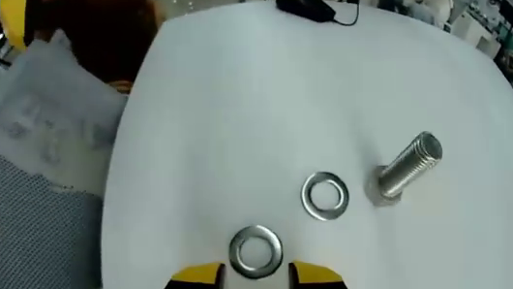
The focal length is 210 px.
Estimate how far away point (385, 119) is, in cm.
16.0
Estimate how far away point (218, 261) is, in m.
0.13
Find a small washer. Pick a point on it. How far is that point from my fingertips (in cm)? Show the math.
Where the fingertips would meet: pixel (254, 267), depth ≈ 12.5 cm
Small washer: pixel (251, 232), depth ≈ 13.5 cm
Ahead = object depth - fingertip depth = 13.5 - 12.5 = 1.0 cm
Right of the fingertips ≈ -0.2 cm
Down from the fingertips ≈ -2.2 cm
Straight-line distance = √(ahead² + right² + down²) = √(1.0² + (-0.2)² + (-2.2)²) = 2.4 cm
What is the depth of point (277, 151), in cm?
15.8
